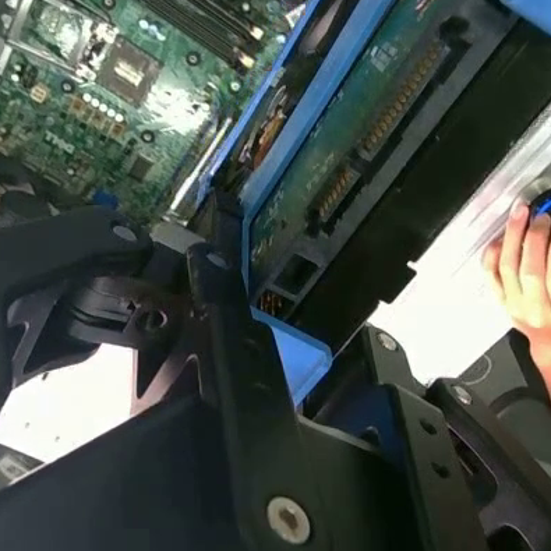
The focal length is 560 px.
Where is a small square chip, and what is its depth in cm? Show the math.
Location: (129, 73)
Edges: (106, 58), (151, 84)
Apparent size = √((151 − 106)² + (84 − 58)²) = 52 px
Physical size ≈ 3.9 cm
Depth = focal length × physical size ÷ apparent size = 560 × 3.9 ÷ 52 = 42.0 cm
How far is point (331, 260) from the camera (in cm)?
11.9
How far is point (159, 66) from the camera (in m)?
0.434
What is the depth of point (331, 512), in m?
0.075
